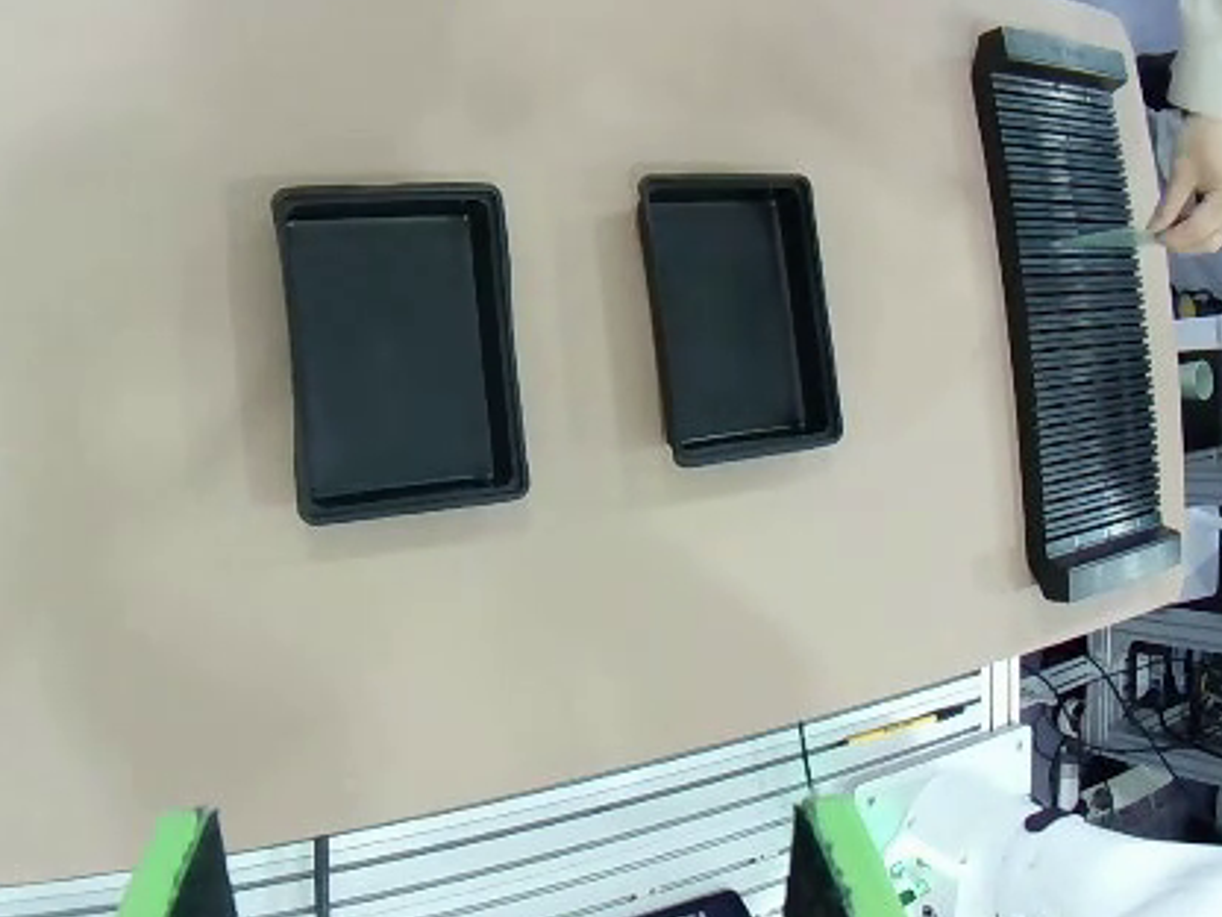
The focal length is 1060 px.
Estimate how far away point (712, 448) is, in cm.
67.0
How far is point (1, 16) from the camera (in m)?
0.527
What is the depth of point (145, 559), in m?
0.580
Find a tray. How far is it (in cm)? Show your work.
Position in the image: (406, 398)
Opposite edges: (291, 358), (511, 340)
Size in the image = √((511 - 291)² + (358 - 340)²) = 221 px
Actual size ≈ 13.1 cm
Distance = focal length × actual size / size in the image = 1060 × 13.1 / 221 = 62.8 cm
